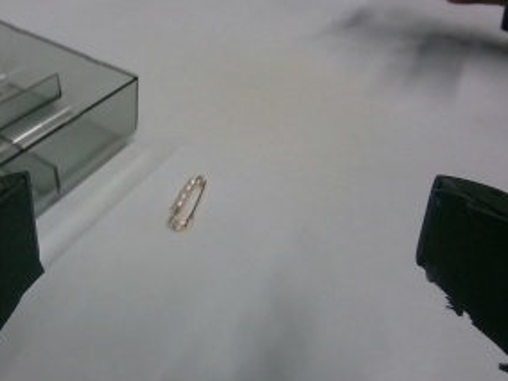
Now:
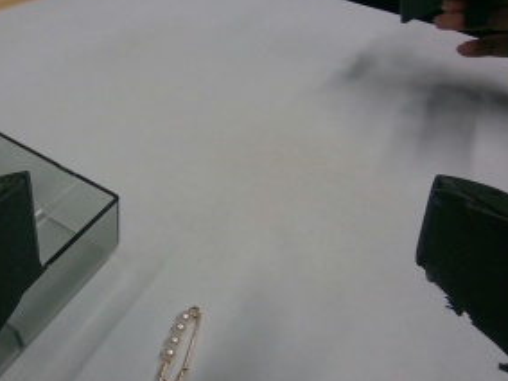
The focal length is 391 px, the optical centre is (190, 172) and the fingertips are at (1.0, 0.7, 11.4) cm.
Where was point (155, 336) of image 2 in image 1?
[167, 196]
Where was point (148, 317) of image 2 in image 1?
[161, 183]
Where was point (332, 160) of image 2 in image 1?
[326, 86]
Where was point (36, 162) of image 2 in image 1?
[68, 59]
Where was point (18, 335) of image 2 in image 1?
[58, 178]
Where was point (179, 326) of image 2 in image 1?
[187, 188]
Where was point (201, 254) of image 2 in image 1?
[207, 144]
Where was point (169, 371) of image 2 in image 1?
[180, 216]
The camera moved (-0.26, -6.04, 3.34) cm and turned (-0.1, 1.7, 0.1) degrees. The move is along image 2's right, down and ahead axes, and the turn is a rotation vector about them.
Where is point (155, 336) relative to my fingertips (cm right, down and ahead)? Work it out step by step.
In image 1: (167, 196)
Lens distortion: small
Corrected for the turn = (167, 196) rotated by (0.1, -1.7, -0.1) degrees = (155, 195)
Disparity in y = 195 − 336 = -141 px
Pixels from centre = 195 − 172 = 23 px
Depth = (focal length × move down − pixels from centre × move ahead) ÷ disparity = (391 × (-6.04) − 23 × 3.34) ÷ (-141) = (-2361.64 − 76.82) ÷ (-141) = -2438.46 ÷ (-141) = 17.3 cm
Right of the camera = (x − centre x) × depth ÷ focal length = (155 − 190) × 17.3 ÷ 391 = -1.5 cm
Down from the camera = (y − centre y) × depth ÷ focal length = (336 − 172) × 17.3 ÷ 391 = 7.3 cm
Offset = (right, down, depth) − fingertips = (-1.5, 7.3, 17.3) − (1.0, 0.7, 11.4) = (-2.5, 6.6, 5.9) cm
Is that point where the fingertips would close? no
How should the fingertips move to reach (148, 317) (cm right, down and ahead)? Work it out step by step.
In image 1: (161, 183)
Lens distortion: small
Corrected for the turn = (161, 183) rotated by (0.1, -1.7, -0.1) degrees = (149, 182)
Disparity in y = 182 − 317 = -135 px
Pixels from centre = 182 − 172 = 10 px
Depth = (focal length × move down − pixels from centre × move ahead) ÷ disparity = (391 × (-6.04) − 10 × 3.34) ÷ (-135) = (-2361.64 − 33.4) ÷ (-135) = -2395.04 ÷ (-135) = 17.7 cm
Right of the camera = (x − centre x) × depth ÷ focal length = (148 − 190) × 17.7 ÷ 391 = -1.9 cm
Down from the camera = (y − centre y) × depth ÷ focal length = (317 − 172) × 17.7 ÷ 391 = 6.6 cm
Offset = (right, down, depth) − fingertips = (-1.9, 6.6, 17.7) − (1.0, 0.7, 11.4) = (-2.9, 5.9, 6.3) cm
Is that point where the fingertips would close? no
